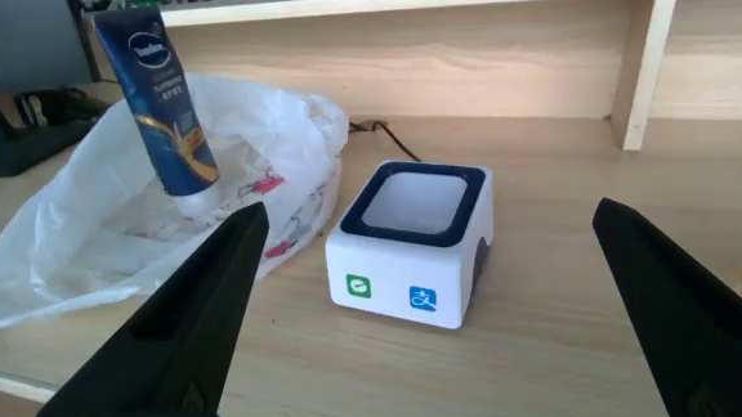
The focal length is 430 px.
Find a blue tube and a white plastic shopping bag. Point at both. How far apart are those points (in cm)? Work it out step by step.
Blue tube: at (161, 110), depth ~ 38.9 cm
White plastic shopping bag: at (57, 232), depth ~ 36.4 cm
Offset across the image ~ 13.6 cm
Depth offset = 38.9 - 36.4 = 2.5 cm
Distance = sqrt(offset across the image**2 + depth offset**2) = sqrt(13.6**2 + 2.5**2) = 13.8 cm
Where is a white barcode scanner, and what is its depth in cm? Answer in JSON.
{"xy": [411, 258], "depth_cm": 26.5}
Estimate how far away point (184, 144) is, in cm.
41.3
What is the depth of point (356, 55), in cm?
60.9
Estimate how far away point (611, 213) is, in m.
0.12
